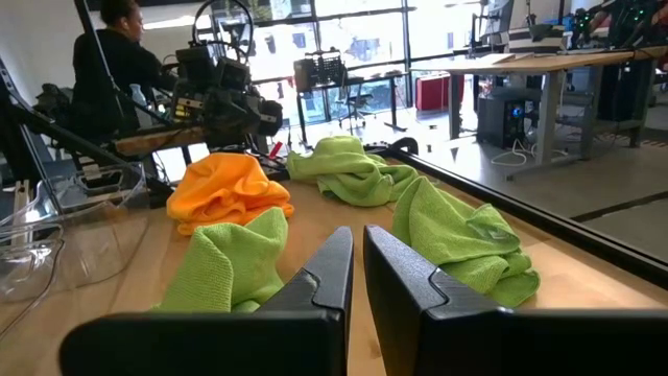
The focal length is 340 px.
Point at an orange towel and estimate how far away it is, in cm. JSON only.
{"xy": [225, 192], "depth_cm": 54.1}
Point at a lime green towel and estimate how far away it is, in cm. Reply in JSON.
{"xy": [225, 281], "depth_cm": 24.3}
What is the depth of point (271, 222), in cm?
37.7
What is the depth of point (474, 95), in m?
3.960
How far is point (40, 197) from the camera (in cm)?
63.0
